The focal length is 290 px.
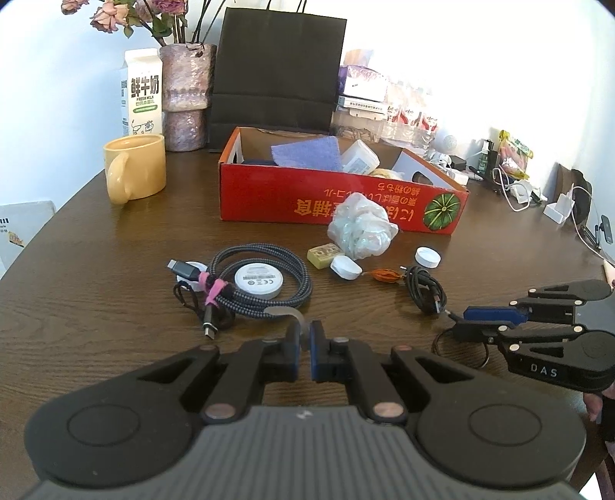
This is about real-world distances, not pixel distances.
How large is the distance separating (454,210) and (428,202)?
0.052 metres

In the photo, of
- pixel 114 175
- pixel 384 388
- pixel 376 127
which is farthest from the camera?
pixel 376 127

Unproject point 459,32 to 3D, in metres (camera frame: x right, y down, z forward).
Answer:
(0.445, -0.647, 0.546)

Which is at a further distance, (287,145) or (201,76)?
(201,76)

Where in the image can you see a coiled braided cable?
(299, 278)

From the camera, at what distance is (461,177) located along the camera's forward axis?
0.646 metres

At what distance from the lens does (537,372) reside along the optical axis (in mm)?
128

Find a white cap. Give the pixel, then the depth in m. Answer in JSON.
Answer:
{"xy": [427, 256], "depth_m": 0.308}

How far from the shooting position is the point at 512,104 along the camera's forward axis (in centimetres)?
69.1

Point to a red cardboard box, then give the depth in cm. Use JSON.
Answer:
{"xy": [327, 192], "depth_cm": 32.2}

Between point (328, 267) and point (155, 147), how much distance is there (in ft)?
0.939

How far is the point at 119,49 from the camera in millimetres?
452

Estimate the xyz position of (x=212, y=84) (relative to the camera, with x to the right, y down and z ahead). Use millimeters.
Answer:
(-196, -362, 504)

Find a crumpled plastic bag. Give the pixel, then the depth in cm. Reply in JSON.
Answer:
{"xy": [361, 230], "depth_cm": 26.8}

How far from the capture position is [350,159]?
0.371m

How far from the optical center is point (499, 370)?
0.191 meters

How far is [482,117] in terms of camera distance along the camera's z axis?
28.16 inches

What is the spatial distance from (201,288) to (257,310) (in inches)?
1.77

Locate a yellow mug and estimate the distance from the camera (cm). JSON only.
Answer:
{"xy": [134, 169], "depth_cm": 32.5}

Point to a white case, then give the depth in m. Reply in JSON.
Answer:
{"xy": [344, 267], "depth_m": 0.261}

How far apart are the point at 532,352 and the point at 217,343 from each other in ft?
0.710

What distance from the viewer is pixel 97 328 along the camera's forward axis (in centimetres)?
17.6

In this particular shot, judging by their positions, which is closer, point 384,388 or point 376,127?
point 384,388
